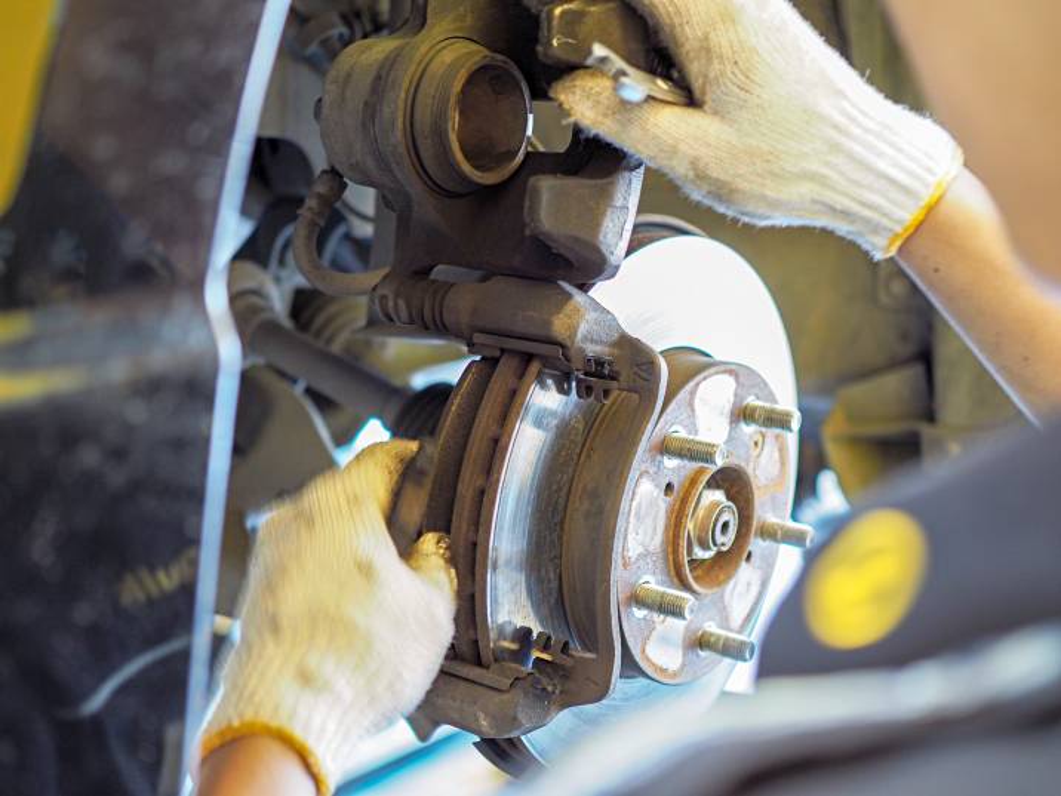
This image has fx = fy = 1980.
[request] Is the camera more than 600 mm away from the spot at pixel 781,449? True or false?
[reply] true
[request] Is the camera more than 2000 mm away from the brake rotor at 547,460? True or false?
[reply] false
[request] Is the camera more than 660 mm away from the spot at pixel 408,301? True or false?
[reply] true
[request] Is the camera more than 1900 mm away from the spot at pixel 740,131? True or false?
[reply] false
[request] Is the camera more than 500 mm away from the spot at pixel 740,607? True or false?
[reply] true
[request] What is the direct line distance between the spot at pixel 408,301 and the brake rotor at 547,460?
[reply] 10.0 cm
